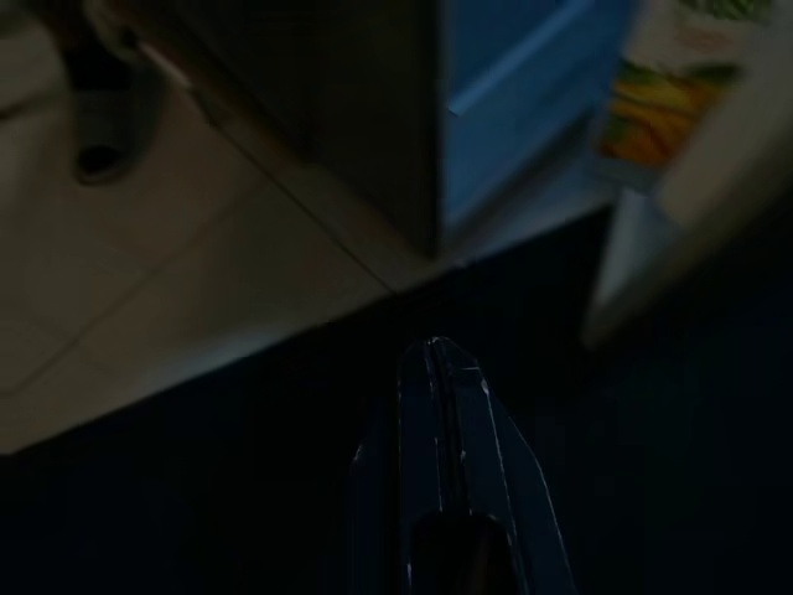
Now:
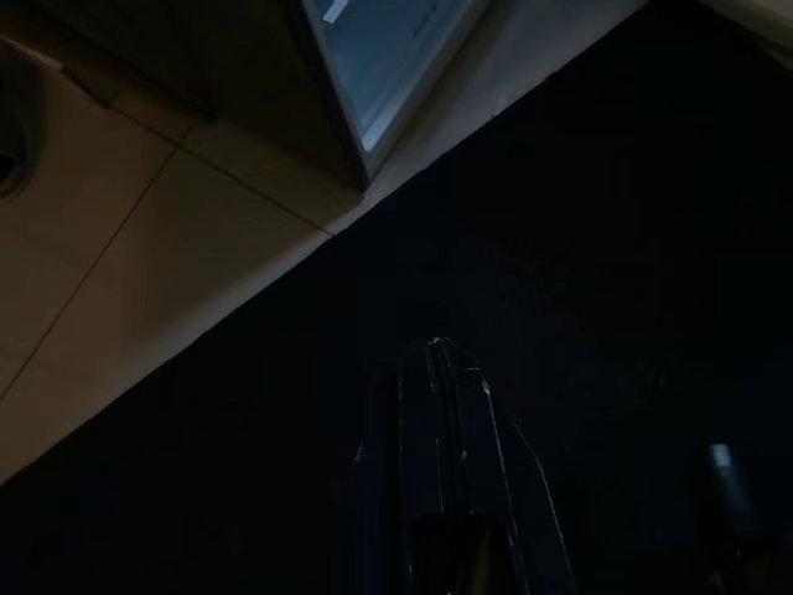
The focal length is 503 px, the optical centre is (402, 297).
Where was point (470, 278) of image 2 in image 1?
[515, 366]
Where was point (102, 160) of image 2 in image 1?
[197, 173]
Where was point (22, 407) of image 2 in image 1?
[58, 381]
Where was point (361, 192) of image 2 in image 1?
[428, 260]
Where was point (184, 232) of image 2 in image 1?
[253, 255]
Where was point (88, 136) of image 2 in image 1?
[191, 149]
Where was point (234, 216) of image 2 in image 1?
[304, 252]
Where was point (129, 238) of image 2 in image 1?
[201, 248]
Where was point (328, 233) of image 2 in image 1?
[389, 289]
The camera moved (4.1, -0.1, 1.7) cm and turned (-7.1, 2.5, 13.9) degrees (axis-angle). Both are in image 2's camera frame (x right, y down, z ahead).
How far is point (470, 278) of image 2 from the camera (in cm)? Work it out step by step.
In image 1: (515, 366)
Lens distortion: small
Corrected for the turn = (515, 366) rotated by (7.1, -2.5, -13.9) degrees = (497, 277)
Shift in x = 497 - 470 = 27 px
Pixels from centre = 497 - 402 = 95 px
Depth = (focal length · move right - pixels from centre · move ahead) / shift = (503 · 4.1 - 95 · 1.7) / 27 = (2062.3 - 161.5) / 27 = 1900.8 / 27 = 70.4 cm
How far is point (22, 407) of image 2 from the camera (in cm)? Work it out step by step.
In image 1: (58, 381)
Lens distortion: small
Corrected for the turn = (58, 381) rotated by (7.1, -2.5, -13.9) degrees = (57, 403)
Shift in x = 57 - 22 = 35 px
Pixels from centre = 57 - 402 = -345 px
Depth = (focal length · move right - pixels from centre · move ahead) / shift = (503 · 4.1 - (-345) · 1.7) / 35 = (2062.3 - (-586.5)) / 35 = 2648.8 / 35 = 75.7 cm
